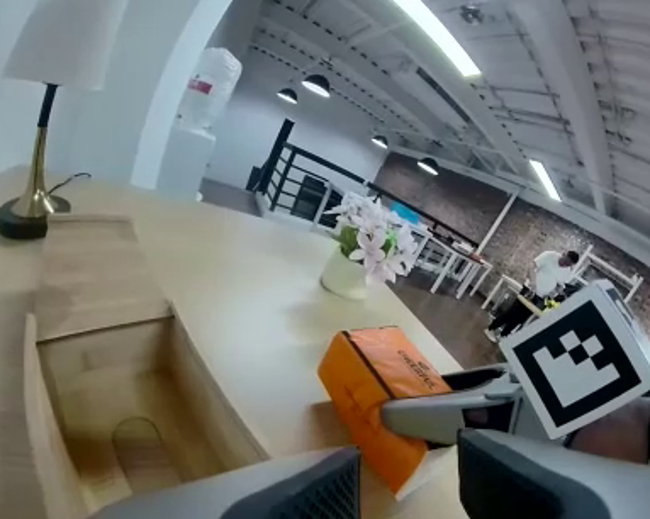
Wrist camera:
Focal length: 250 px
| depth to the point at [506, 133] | 3.28 m |
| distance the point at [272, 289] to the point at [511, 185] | 5.36 m |
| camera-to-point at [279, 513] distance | 0.04 m |
